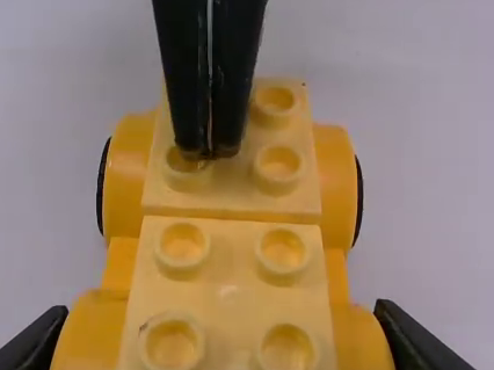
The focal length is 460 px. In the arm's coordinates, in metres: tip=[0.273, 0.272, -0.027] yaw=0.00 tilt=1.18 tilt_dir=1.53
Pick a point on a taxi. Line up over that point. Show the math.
Taxi: pixel (232, 299)
Going straight down, the gripper lands at: (222, 329)
Gap right in the image ≈ -0.001 m
Gap up in the image ≈ -0.007 m (measured parallel to the ground, though from here the point appears above the landing spot)
Image right, in the arm's axes = (cos(yaw), sin(yaw)) = (cos(0.00), sin(0.00)) = (1.000, 0.000)
Image up, in the arm's axes = (-sin(yaw), cos(yaw)) = (0.000, 1.000)
Move = gap right × image right + gap up × image up = -0.001 × (1.000, 0.000) + (-0.007) × (0.000, 1.000) = (-0.001, -0.007) m
New position = tip + move = (0.273, 0.272) + (-0.001, -0.007) = (0.272, 0.265) m
Length of the move = √((-0.001)² + (-0.007)²) = 0.007 m
Lined up already (within 0.02 m)? 0.007 < 0.02, so yes
